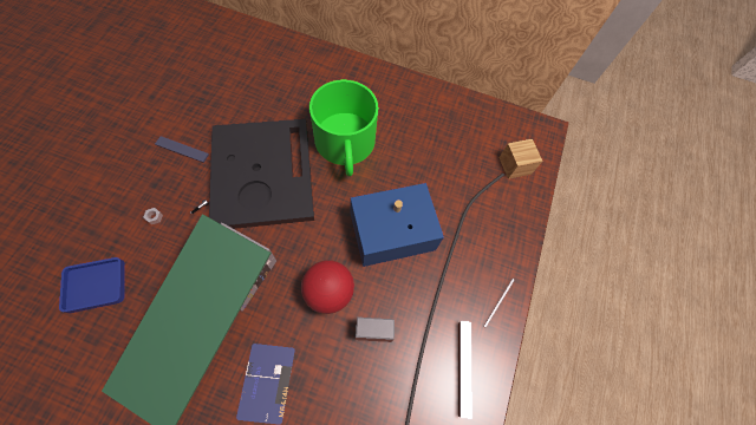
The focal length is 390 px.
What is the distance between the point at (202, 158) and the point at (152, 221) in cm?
11.5cm
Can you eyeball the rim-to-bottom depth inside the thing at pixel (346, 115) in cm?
7.3cm
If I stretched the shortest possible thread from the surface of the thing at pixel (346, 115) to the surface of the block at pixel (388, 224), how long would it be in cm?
4.2cm
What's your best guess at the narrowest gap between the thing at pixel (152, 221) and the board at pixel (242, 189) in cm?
6.8cm
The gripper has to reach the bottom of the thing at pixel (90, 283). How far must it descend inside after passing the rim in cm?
0.8cm
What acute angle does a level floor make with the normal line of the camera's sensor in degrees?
66 deg
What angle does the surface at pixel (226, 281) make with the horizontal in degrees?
18 deg
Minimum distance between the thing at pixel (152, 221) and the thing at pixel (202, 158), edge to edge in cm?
9.2cm
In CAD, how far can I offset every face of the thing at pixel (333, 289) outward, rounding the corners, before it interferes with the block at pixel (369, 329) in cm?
2.0cm
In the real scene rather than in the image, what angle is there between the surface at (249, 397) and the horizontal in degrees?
0 deg
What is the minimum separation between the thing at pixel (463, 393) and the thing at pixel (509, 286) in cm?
2.0cm
